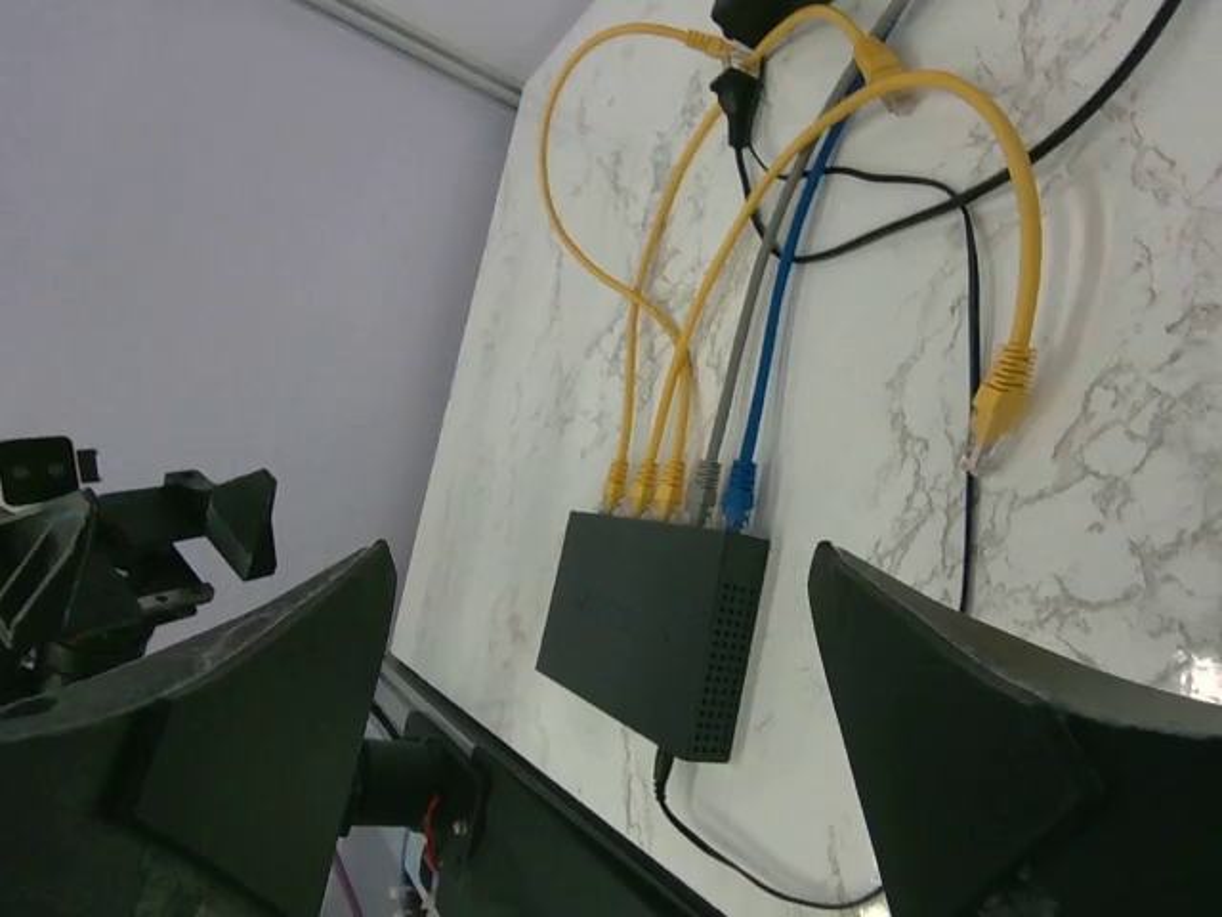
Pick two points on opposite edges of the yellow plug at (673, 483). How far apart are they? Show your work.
Actual size ≈ 3.2 cm
Opposite edges: (664, 520), (679, 461)
Size in the image = √((679 − 664)² + (520 − 461)²) = 61 px
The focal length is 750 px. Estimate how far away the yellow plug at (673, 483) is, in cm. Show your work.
Distance = focal length × actual size ÷ size in the image = 750 × 3.2 ÷ 61 = 39.3 cm
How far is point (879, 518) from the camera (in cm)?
28.7
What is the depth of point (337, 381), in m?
0.865
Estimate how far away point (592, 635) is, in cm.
40.3
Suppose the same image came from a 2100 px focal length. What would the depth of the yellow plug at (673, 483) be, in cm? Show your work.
Distance = focal length × actual size ÷ size in the image = 2100 × 3.2 ÷ 61 = 110.2 cm
